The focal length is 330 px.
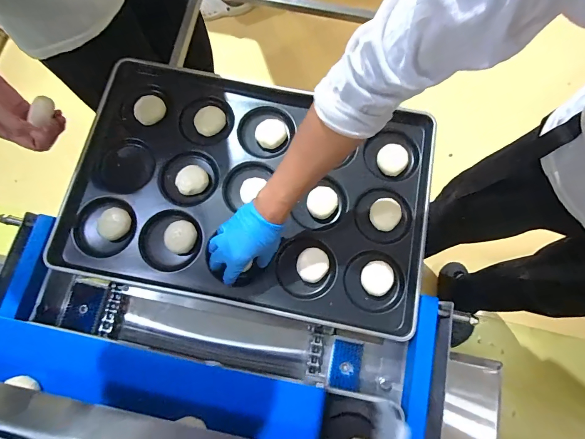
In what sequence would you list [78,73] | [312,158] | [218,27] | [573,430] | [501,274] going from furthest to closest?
1. [218,27]
2. [573,430]
3. [501,274]
4. [78,73]
5. [312,158]

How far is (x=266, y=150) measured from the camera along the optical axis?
1.991ft

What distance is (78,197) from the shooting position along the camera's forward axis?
1.897 ft

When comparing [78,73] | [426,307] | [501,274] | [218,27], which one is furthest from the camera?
[218,27]

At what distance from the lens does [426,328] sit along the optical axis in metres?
0.51

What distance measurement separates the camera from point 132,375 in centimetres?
45.3

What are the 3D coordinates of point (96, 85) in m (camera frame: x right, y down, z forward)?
(-0.433, -0.297, 0.716)

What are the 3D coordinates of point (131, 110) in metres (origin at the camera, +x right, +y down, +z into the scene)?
(-0.309, -0.209, 0.622)

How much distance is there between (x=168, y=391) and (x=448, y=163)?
135.3 centimetres

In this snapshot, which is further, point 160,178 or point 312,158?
point 160,178

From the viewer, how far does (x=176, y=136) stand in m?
0.61

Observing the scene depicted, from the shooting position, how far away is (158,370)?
47.0 centimetres

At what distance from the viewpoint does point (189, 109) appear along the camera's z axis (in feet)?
2.01

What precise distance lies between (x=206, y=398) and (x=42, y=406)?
0.724 ft

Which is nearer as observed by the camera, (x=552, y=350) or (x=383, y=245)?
(x=383, y=245)

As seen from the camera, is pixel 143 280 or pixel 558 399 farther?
pixel 558 399

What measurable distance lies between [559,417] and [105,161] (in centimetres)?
176.4

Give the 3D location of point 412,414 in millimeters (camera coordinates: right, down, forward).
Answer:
(170, 275, 463)

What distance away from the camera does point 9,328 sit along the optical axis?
1.542 ft

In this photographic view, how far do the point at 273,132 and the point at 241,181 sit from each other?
0.366 ft

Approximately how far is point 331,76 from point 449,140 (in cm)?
120.7

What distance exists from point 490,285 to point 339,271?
770mm

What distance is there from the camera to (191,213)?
0.57 metres
